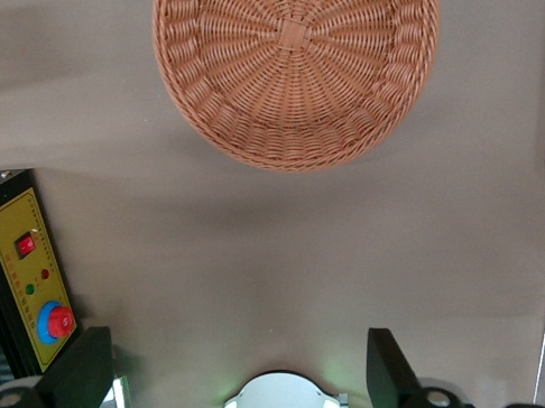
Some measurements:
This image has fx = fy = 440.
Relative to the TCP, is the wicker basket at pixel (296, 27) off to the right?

Yes.

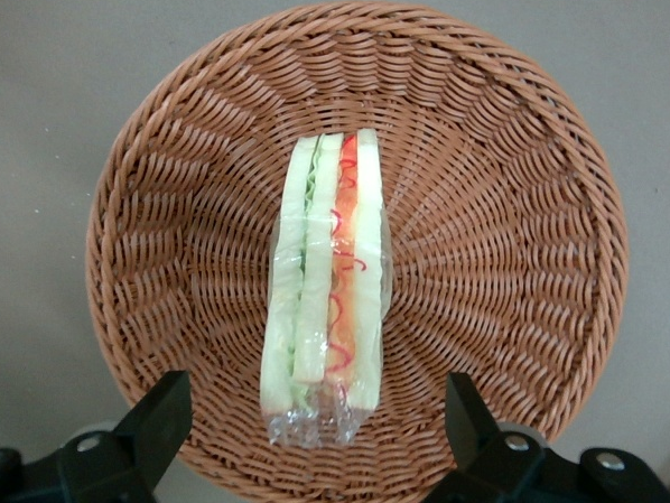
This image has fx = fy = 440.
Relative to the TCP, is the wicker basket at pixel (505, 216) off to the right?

Yes.

